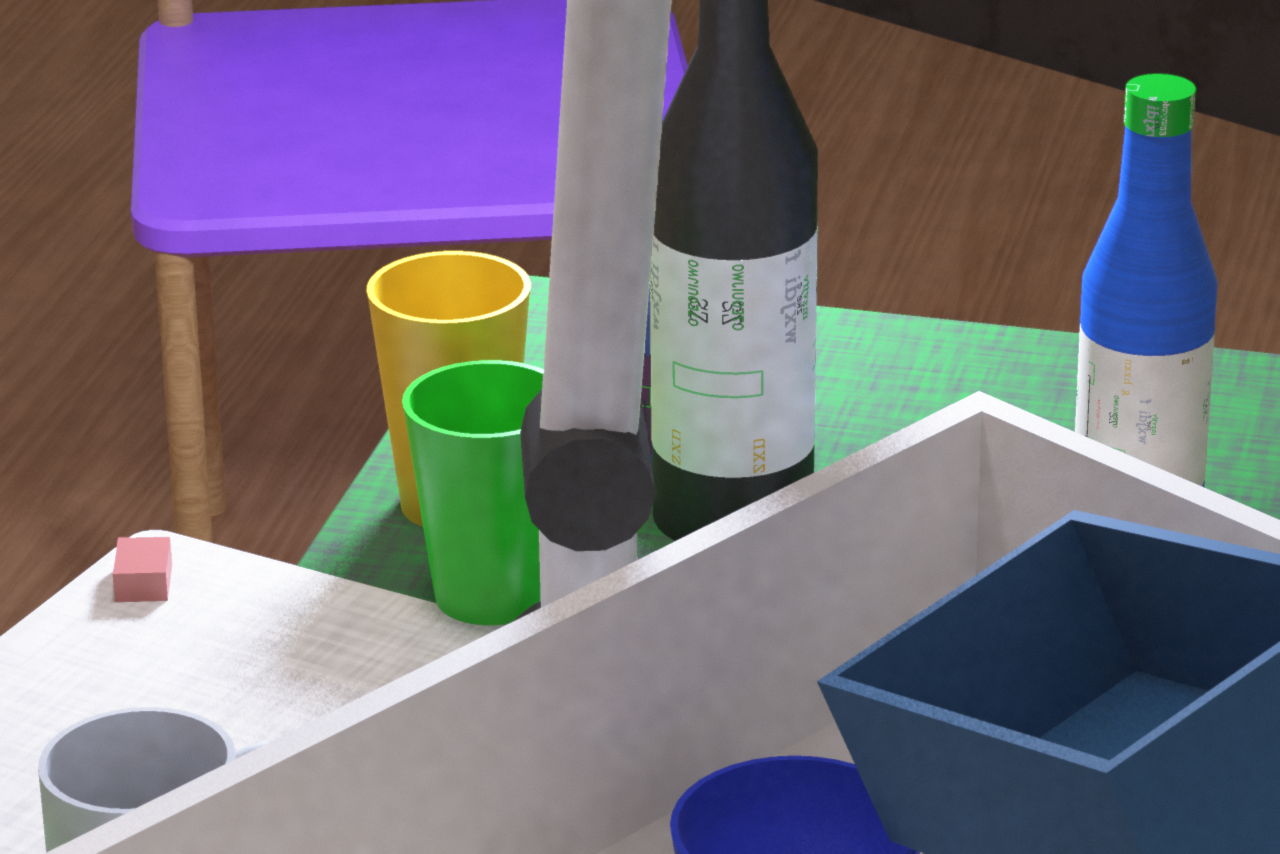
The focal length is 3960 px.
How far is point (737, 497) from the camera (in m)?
1.817
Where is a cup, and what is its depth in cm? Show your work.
Location: (475, 487)
Edge pixels: (470, 623), (472, 361)
Span in the image = √((472 - 470)² + (623 - 361)²) = 262 px
True span ≈ 11.8 cm
Distance = focal length × true span / span in the image = 3960 × 11.8 / 262 = 178.4 cm
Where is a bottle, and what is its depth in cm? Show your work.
Location: (1150, 296)
Edge pixels: (1083, 274), (1217, 282)
Span in the image = √((1217 - 1083)² + (282 - 274)²) = 134 px
True span ≈ 5.9 cm
Distance = focal length × true span / span in the image = 3960 × 5.9 / 134 = 174.4 cm
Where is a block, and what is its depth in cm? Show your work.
Location: (142, 569)
Edge pixels: (113, 569), (171, 569)
Span in the image = 171 - 113 = 58 px
True span ≈ 2.6 cm
Distance = focal length × true span / span in the image = 3960 × 2.6 / 58 = 177.5 cm
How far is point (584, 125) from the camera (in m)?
1.575
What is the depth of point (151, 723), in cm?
155.1
